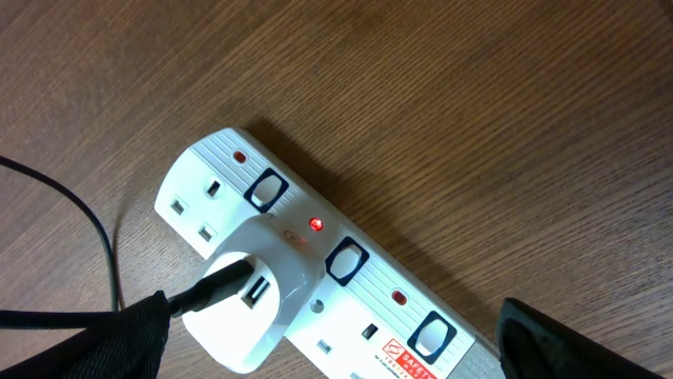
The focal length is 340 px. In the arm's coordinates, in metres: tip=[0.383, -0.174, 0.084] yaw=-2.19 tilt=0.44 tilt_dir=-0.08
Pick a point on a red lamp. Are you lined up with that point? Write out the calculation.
Red lamp: at (314, 223)
Going straight down, the gripper lands at: (369, 251)
Error right in the picture ≈ -0.027 m
Error up in the picture ≈ 0.012 m
Picture right, in the arm's axes = (cos(yaw), sin(yaw)) = (cos(-2.19), sin(-2.19)) = (-0.580, -0.814)
Picture up, in the arm's axes = (-sin(yaw), cos(yaw)) = (0.814, -0.580)
Move = error right × picture right + error up × picture up = -0.027 × (-0.580, -0.814) + 0.012 × (0.814, -0.580) = (0.025, 0.015) m
Goal = tip + move = (0.383, -0.174) + (0.025, 0.015) = (0.408, -0.159) m
Distance to move = √(0.025² + 0.015²) = 0.029 m
Lined up (within 0.02 m)? 0.029 ≥ 0.02, so no
